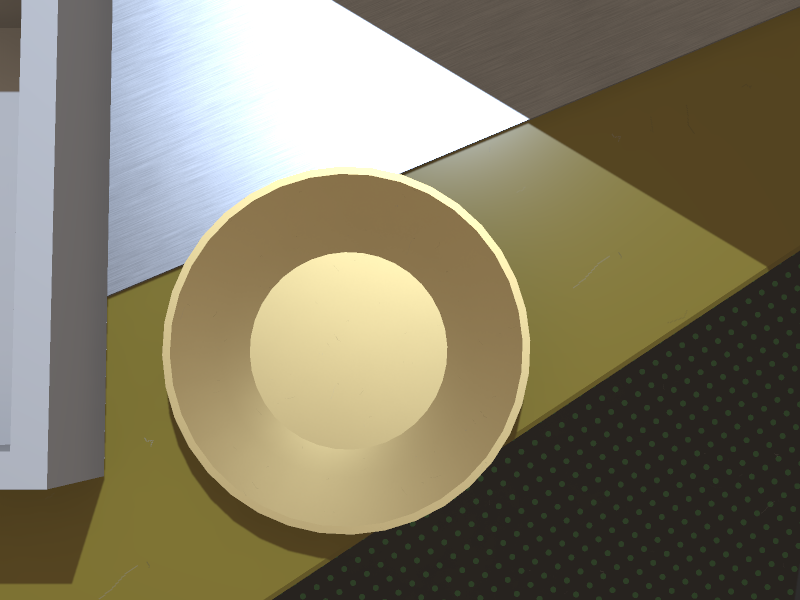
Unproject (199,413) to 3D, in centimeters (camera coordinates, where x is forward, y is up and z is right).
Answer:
(45.7, -4.5, -7.9)

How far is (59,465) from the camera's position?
0.411m

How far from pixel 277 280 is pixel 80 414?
96mm

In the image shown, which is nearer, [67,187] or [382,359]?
[67,187]

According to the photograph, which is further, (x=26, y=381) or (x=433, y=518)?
(x=433, y=518)

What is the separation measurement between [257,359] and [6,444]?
10.7 cm

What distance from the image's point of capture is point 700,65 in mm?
488

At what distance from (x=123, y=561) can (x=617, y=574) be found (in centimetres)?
81.8

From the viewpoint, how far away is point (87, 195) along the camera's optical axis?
44.9cm

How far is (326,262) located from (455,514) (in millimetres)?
767

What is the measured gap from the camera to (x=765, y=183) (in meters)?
0.483

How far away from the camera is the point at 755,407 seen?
120.9cm

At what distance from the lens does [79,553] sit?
0.471 meters

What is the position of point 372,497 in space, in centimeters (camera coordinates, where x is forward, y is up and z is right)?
(45.7, -7.8, -1.1)

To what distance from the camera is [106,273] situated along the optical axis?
47.7 cm

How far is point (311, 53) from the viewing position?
0.487 meters

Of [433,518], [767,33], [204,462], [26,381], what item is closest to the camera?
[26,381]
